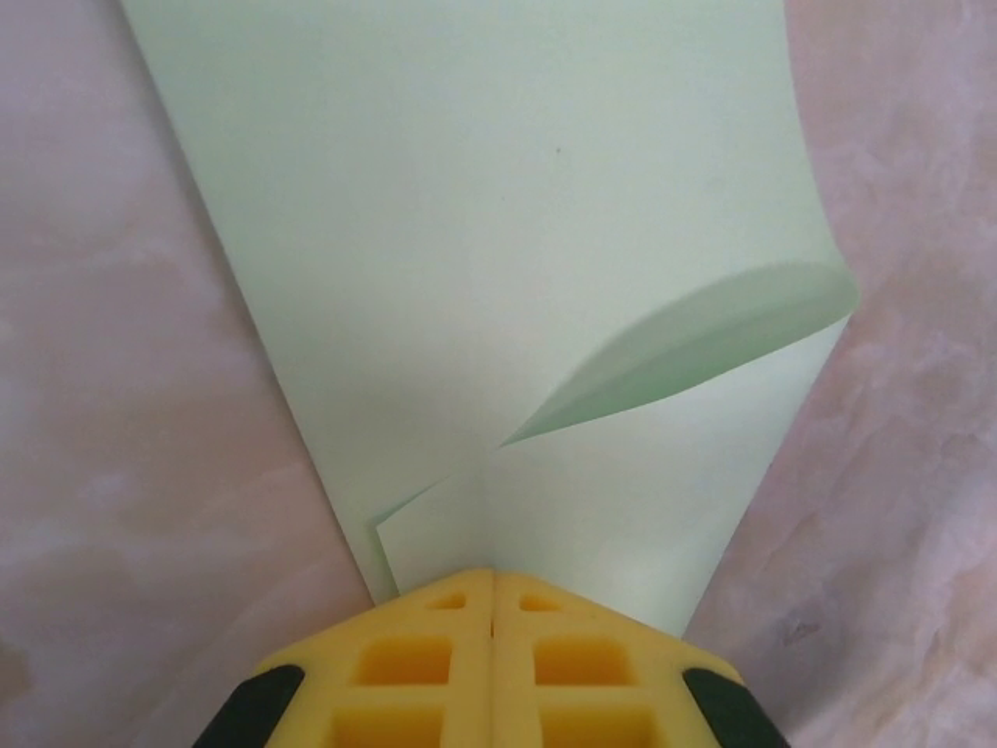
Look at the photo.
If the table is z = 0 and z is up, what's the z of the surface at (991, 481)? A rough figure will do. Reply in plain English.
Relative to the table, the height of the surface at (991, 481) is 0 mm.
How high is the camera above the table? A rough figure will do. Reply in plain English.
The camera is 75 mm above the table.
